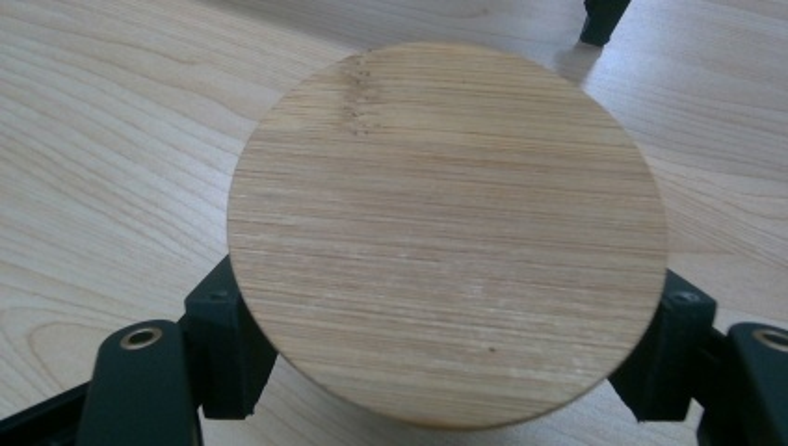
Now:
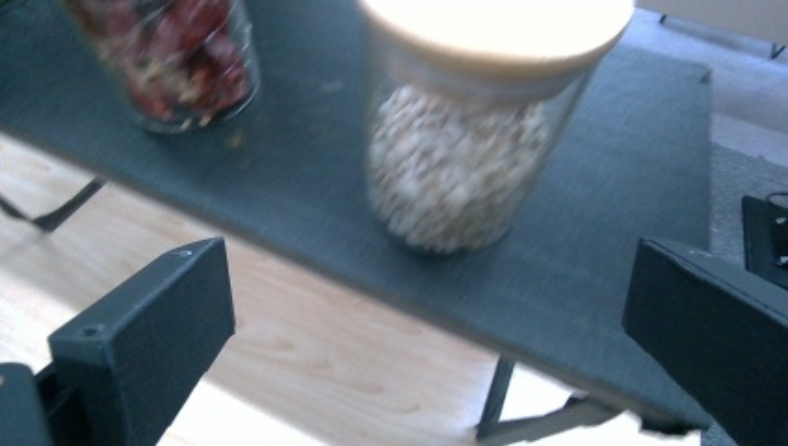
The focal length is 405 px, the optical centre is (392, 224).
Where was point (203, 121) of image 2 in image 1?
out of view
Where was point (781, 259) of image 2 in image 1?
out of view
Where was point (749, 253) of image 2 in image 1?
out of view
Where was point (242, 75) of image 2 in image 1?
out of view
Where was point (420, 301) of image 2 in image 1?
out of view
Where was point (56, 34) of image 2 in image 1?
out of view
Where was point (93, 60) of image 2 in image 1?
out of view
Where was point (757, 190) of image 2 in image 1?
out of view
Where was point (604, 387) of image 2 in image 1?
out of view
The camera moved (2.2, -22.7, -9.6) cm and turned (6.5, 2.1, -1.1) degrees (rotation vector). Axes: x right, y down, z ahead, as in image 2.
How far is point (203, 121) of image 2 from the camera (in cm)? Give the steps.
In image 1: out of view, so can't triangulate
Depth by eye ≈ 17.9 cm
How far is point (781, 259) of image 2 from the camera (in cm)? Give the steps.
In image 1: out of view, so can't triangulate
Depth by eye ≈ 108.0 cm
